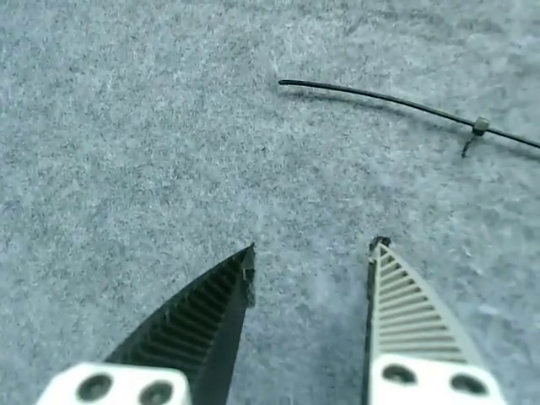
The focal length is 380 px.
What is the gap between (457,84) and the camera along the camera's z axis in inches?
5.32

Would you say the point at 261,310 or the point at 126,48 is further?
the point at 126,48

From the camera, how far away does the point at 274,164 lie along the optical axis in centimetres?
15.6

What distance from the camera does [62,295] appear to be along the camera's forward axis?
0.186 meters

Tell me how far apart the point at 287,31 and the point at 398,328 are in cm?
12.8

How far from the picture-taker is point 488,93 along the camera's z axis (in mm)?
131

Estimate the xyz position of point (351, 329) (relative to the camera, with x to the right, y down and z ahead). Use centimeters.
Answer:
(2.9, 4.5, 13.5)

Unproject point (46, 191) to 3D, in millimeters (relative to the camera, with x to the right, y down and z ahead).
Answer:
(-117, -5, 200)

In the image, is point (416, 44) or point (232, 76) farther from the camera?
point (232, 76)

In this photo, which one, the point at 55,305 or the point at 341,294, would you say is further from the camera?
the point at 55,305

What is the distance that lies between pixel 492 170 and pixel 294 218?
0.070m

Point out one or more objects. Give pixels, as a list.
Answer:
- black zip tie (405, 105)

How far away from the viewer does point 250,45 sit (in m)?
0.169

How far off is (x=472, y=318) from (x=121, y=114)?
17.5 cm

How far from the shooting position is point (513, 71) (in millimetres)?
129

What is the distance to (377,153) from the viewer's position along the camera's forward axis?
0.141 metres

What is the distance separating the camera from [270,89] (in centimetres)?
16.2
